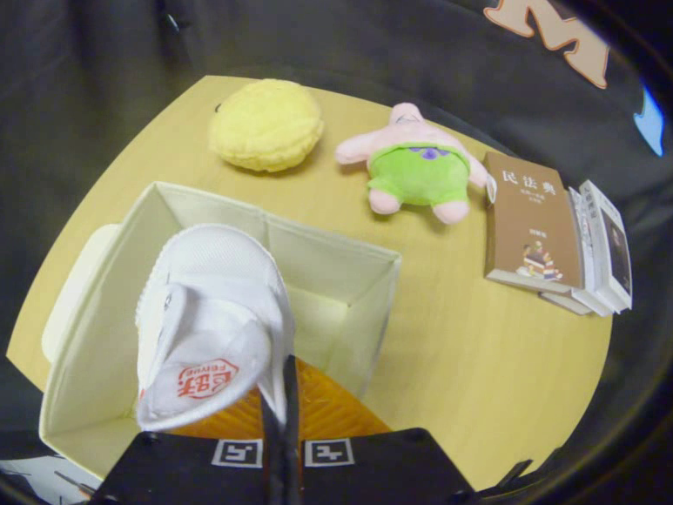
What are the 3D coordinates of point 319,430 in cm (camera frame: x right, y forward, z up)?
(-0.2, 8.0, -7.0)

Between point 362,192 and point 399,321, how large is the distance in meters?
0.216

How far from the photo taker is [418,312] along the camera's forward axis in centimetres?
35.4

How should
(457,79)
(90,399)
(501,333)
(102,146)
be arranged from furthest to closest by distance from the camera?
(457,79), (102,146), (501,333), (90,399)

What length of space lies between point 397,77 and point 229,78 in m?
0.420

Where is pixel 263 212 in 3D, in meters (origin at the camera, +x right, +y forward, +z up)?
(-0.049, 0.187, 0.031)

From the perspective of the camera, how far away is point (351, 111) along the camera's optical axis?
51.4 cm

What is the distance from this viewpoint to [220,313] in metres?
0.125

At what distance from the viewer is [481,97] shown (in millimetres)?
538

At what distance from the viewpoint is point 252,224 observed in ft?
0.667

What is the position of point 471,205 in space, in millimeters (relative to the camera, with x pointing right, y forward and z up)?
(235, 447, 89)

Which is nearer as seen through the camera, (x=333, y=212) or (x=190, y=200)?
(x=190, y=200)

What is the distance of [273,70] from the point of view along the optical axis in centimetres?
59.4

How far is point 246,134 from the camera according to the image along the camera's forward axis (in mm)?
338

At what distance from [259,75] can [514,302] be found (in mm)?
824

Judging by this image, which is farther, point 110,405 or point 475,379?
point 475,379

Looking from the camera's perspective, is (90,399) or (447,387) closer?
(90,399)

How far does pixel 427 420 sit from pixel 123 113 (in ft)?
2.909

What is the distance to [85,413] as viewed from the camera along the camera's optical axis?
0.135 meters

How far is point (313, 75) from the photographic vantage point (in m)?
0.600

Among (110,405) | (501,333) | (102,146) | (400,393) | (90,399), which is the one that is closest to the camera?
(90,399)

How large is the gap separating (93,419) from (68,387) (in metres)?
0.069

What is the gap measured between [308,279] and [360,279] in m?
0.065
